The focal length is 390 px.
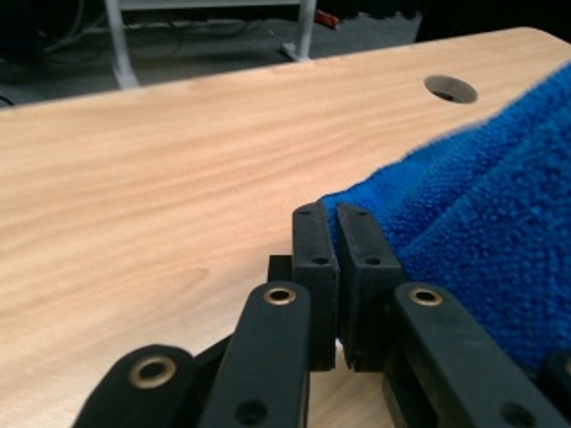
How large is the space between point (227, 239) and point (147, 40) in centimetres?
178.7

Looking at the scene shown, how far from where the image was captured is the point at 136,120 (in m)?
0.27

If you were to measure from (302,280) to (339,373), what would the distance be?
10.4cm

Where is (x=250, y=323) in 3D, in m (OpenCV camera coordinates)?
(-0.006, 0.018, 0.063)

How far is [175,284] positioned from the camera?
0.18 metres

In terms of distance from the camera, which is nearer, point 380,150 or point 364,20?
point 380,150

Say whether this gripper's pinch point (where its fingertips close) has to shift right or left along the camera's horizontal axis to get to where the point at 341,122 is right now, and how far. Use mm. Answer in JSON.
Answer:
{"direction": "right", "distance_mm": 32}

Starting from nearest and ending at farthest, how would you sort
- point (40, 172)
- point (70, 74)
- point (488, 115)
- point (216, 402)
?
point (216, 402) → point (40, 172) → point (488, 115) → point (70, 74)

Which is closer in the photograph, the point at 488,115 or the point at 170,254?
the point at 170,254

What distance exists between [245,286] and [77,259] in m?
0.08

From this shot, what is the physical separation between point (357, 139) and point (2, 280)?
0.23 m

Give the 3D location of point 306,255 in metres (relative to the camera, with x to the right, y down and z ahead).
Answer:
(0.004, 0.009, 0.080)

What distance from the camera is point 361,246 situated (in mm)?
84

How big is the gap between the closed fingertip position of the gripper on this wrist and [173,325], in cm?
9.4

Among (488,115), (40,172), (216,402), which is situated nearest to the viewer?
(216,402)

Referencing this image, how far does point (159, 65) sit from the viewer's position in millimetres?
1578

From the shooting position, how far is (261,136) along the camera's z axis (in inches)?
10.68

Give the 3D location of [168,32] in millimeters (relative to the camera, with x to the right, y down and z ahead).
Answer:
(-535, -831, 1777)

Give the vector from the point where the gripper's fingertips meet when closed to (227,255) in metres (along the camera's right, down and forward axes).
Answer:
(-0.041, 0.014, 0.086)

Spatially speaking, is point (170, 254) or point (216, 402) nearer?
point (216, 402)

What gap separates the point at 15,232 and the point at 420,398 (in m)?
0.20

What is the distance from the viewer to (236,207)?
22.3 centimetres

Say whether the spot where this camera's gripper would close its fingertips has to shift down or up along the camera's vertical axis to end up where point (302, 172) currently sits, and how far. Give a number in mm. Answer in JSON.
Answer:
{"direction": "up", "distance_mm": 35}

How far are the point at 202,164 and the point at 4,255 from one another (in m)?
0.11

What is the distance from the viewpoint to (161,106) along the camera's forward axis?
282 mm

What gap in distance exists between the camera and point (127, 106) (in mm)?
277

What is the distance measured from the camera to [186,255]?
19.7 cm
